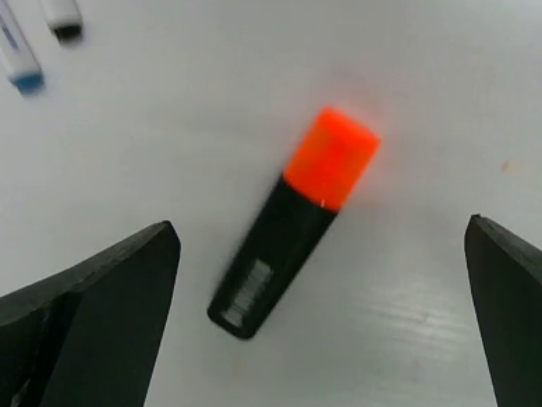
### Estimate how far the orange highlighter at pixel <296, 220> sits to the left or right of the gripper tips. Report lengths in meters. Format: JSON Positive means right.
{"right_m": -0.012}

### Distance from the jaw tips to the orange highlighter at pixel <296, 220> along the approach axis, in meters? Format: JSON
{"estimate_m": 0.042}

